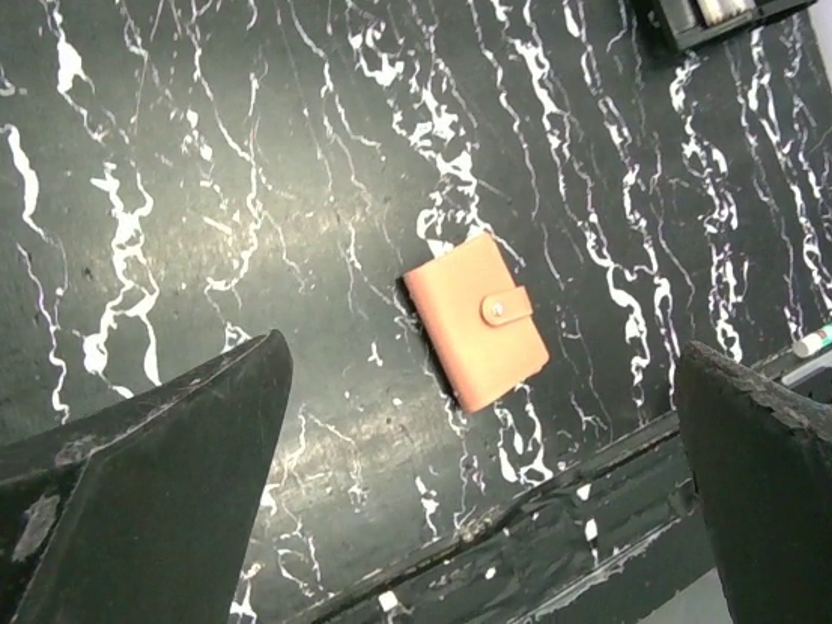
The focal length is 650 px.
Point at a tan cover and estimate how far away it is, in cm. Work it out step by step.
Pixel: (470, 299)
Edges: (448, 253), (512, 388)
Size in pixels = √((512 - 448)² + (388 - 253)²) = 149 px
Real size ≈ 10.3 cm
Distance from the camera = focal length · real size / size in pixels = 650 · 10.3 / 149 = 44.9 cm
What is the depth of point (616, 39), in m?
0.568
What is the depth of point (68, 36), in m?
0.363
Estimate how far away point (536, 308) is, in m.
0.494
